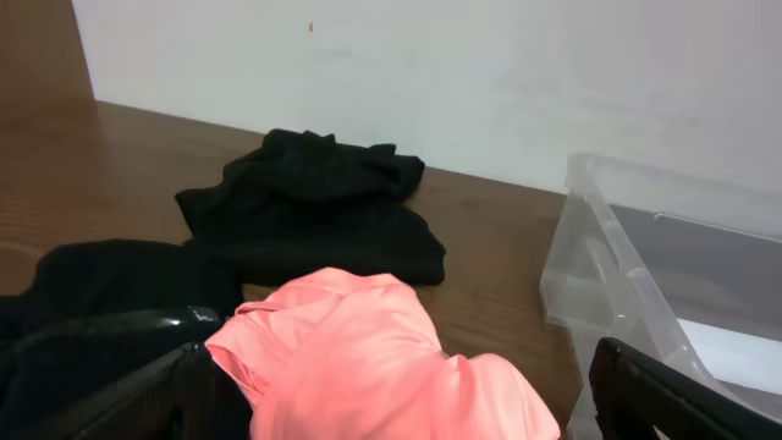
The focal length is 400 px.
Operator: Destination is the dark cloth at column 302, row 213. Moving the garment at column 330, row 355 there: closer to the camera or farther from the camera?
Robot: farther
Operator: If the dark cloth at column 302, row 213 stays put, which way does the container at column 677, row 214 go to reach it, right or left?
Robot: left
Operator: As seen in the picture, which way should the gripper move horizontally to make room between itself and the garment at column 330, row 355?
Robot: right
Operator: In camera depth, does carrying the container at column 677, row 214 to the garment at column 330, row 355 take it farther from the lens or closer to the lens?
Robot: closer
